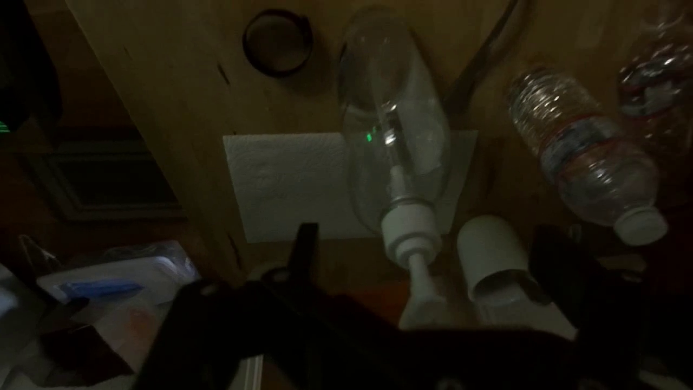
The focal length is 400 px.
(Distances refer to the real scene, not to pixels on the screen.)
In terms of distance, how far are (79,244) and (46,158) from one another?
1.625 feet

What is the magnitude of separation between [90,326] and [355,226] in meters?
1.49

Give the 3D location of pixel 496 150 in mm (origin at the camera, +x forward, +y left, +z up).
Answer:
(471, -175, 55)

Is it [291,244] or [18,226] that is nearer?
[291,244]

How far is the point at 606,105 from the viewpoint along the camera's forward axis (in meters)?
0.43

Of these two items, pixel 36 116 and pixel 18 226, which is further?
pixel 18 226

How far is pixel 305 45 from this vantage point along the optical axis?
35.7cm

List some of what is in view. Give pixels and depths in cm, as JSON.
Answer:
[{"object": "soap bottle", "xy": [398, 136], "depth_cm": 24.1}]

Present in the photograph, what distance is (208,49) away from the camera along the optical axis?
35.6cm

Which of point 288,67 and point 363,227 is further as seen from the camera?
point 363,227

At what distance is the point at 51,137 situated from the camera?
0.50 meters

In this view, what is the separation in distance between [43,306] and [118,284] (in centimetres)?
48.2

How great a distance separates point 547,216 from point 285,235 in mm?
368

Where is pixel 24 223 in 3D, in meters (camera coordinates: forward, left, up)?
(1.682, 1.376, -0.112)

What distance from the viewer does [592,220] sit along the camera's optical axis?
307 millimetres

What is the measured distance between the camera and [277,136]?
426 mm

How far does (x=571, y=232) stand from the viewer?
0.58 meters

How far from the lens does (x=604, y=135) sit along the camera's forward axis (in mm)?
308
